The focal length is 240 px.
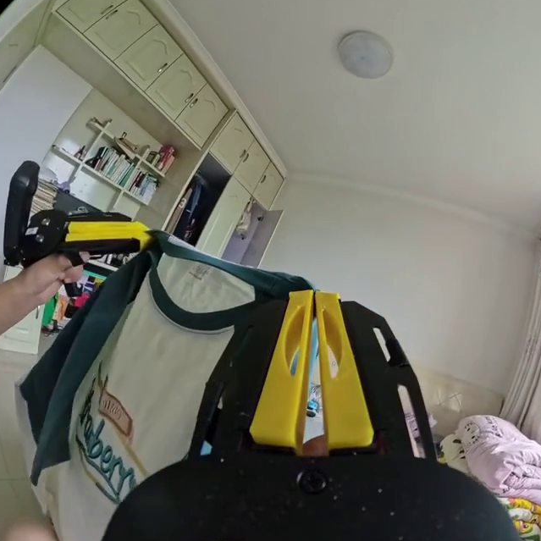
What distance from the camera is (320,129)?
241.1 cm

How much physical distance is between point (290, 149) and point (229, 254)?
5.284 feet

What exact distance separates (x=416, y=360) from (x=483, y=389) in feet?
2.856

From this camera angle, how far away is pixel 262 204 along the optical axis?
10.664 feet

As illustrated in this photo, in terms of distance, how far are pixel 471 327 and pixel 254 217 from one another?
9.959ft

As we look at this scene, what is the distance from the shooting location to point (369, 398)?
2.35 inches

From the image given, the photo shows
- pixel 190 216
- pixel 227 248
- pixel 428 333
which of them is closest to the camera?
pixel 428 333

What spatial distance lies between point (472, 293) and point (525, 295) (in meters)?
0.721

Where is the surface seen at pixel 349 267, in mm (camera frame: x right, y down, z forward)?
(929, -39, 2729)

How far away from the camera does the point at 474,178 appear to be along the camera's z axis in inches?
71.38

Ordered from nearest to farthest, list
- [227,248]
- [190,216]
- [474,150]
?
[474,150], [190,216], [227,248]

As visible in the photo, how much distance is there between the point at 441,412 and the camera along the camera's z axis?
1.785 m

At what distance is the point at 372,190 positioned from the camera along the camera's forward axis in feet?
9.375

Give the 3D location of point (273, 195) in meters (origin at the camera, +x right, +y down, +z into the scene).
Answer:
(0.026, -1.067, 3.375)

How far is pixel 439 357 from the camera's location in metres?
1.994

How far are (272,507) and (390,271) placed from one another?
2.824 m

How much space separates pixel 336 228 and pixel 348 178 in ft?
2.465

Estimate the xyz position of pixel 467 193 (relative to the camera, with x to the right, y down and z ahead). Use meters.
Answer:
(2.200, -0.967, 2.054)

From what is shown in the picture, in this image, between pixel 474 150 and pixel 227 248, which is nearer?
pixel 474 150

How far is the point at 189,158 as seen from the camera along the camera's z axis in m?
2.447

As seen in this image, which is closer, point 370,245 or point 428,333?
point 428,333

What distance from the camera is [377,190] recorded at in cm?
283.2

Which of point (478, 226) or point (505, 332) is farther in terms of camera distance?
point (478, 226)
